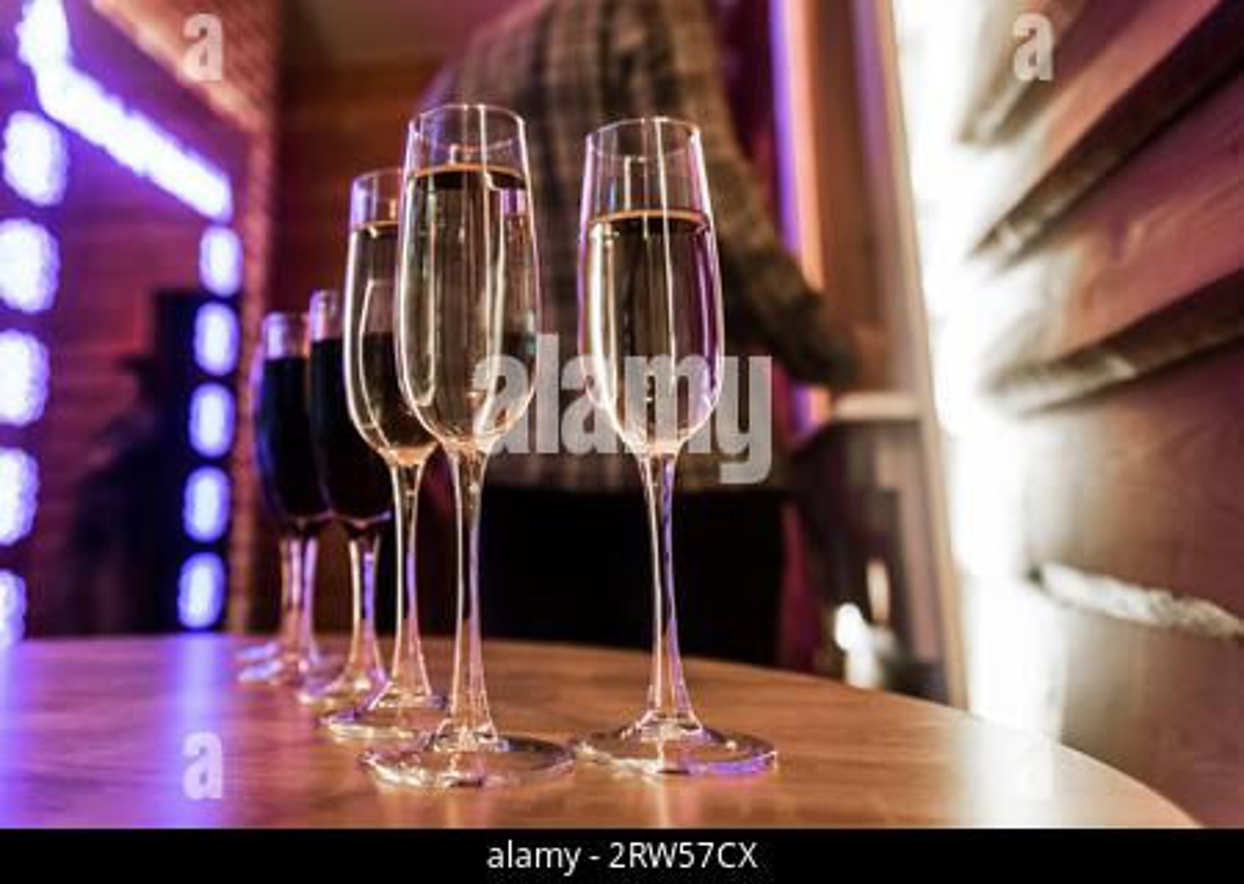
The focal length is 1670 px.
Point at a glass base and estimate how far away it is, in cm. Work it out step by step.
Pixel: (468, 763)
Edges: (366, 766), (570, 761)
Apparent span = sqrt((570 - 366)^2 + (766 - 761)^2) = 204 px
Physical span: about 6.4 cm
Distance from the camera = focal length * physical span / apparent span = 1670 * 6.4 / 204 = 52.4 cm
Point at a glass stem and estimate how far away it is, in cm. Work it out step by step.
Pixel: (468, 639)
Edges: (468, 451), (468, 750)
Apparent span = 750 - 451 = 299 px
Physical span: about 9.8 cm
Distance from the camera = focal length * physical span / apparent span = 1670 * 9.8 / 299 = 54.7 cm
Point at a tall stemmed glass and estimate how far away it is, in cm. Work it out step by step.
Pixel: (465, 388)
Edges: (465, 106), (471, 785)
Apparent span = sqrt((471 - 465)^2 + (785 - 106)^2) = 679 px
Physical span: about 22.5 cm
Distance from the camera = focal length * physical span / apparent span = 1670 * 22.5 / 679 = 55.3 cm
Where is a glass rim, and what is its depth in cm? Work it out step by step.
Pixel: (639, 122)
Edges: (584, 139), (698, 128)
Apparent span = sqrt((698 - 584)^2 + (139 - 128)^2) = 115 px
Physical span: about 4.0 cm
Distance from the camera = focal length * physical span / apparent span = 1670 * 4.0 / 115 = 58.1 cm
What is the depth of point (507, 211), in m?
0.57
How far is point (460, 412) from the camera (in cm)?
54.7
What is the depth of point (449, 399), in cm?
54.5
